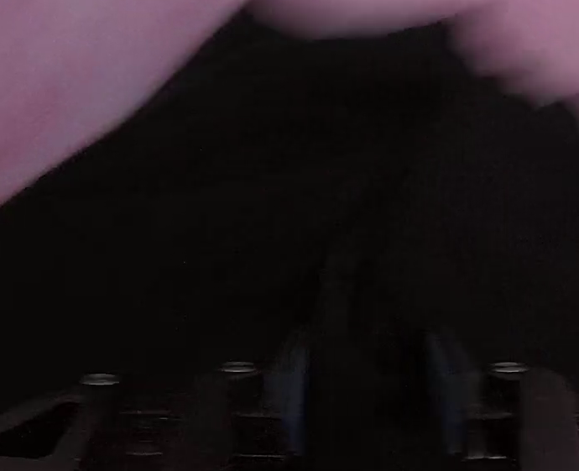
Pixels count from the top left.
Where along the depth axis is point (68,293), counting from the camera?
17.0 centimetres

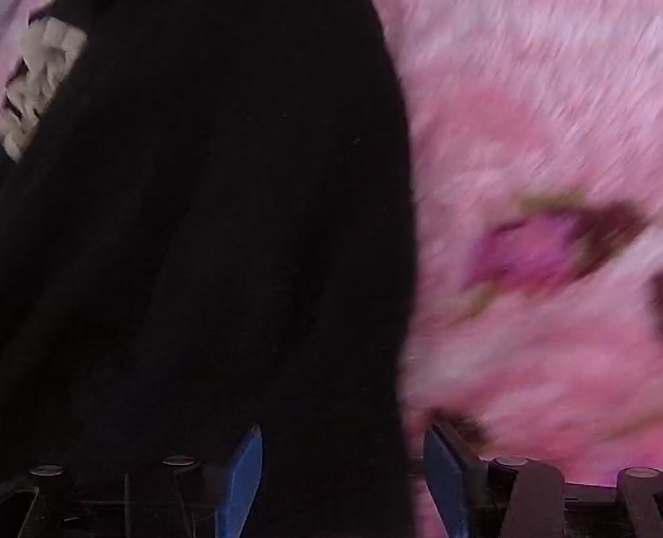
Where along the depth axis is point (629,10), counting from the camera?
17.5 centimetres

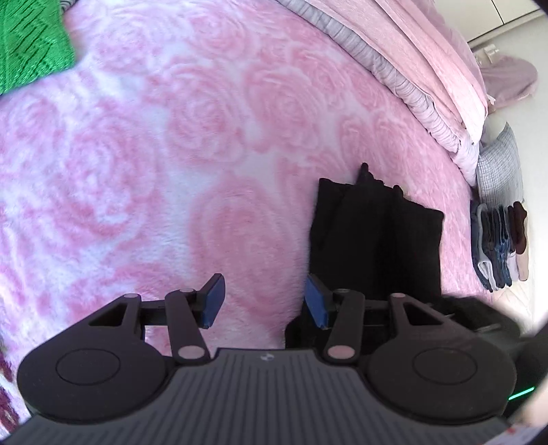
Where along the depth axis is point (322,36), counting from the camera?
41.1 centimetres

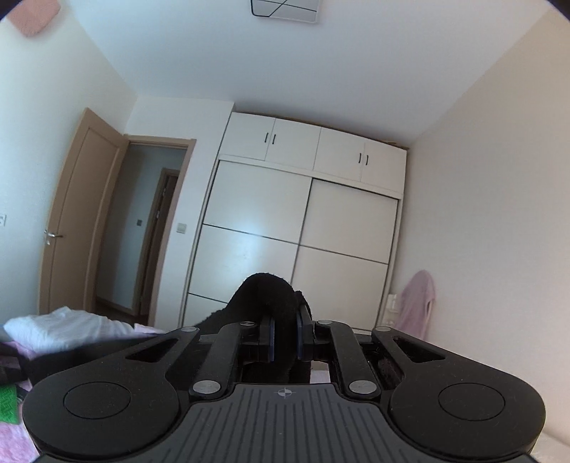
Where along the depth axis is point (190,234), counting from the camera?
226.5 centimetres

